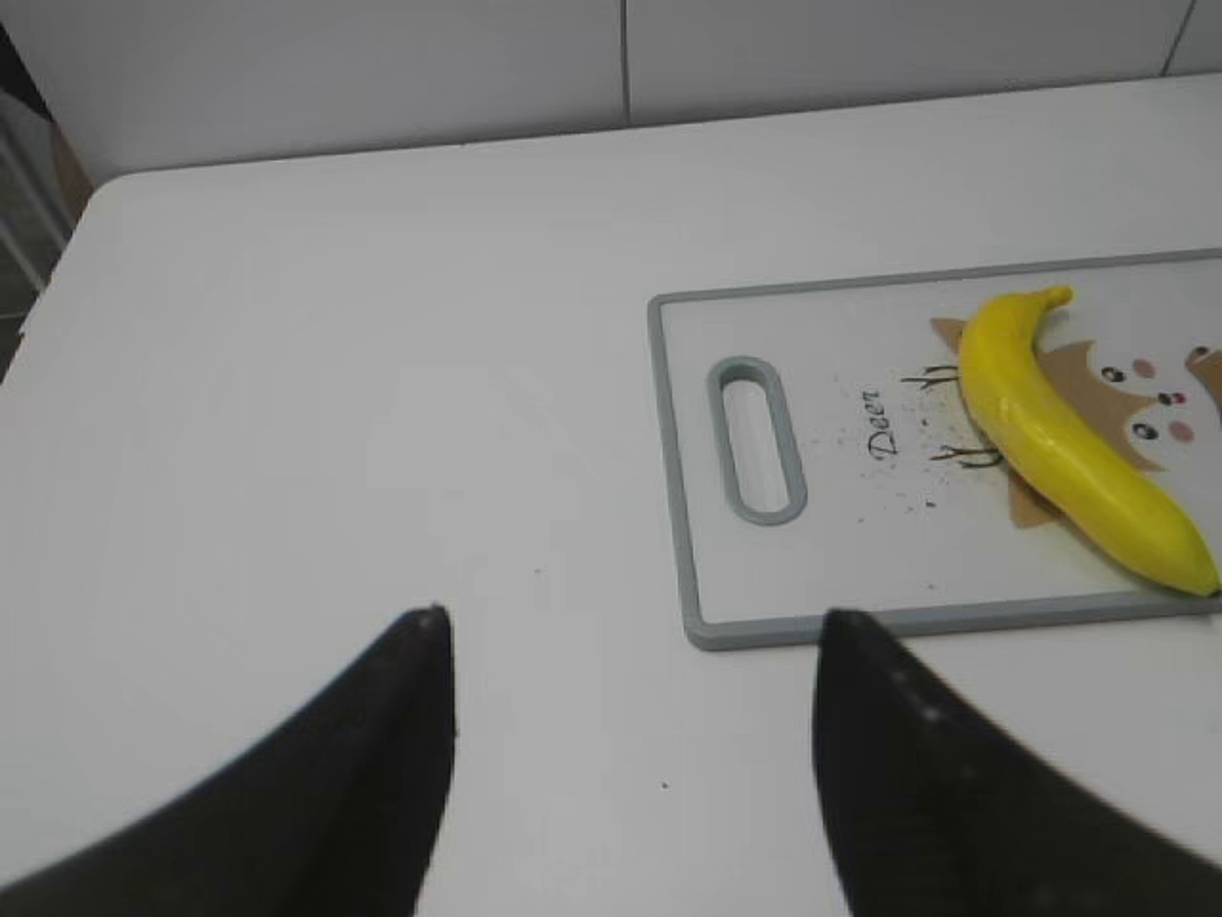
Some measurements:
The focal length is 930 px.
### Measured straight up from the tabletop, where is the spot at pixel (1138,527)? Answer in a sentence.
It's 4 cm up.

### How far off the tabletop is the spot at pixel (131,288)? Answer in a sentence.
Its height is 0 cm.

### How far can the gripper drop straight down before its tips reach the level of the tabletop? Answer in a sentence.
The drop is 27 cm.

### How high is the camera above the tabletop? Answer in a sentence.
It's 38 cm up.

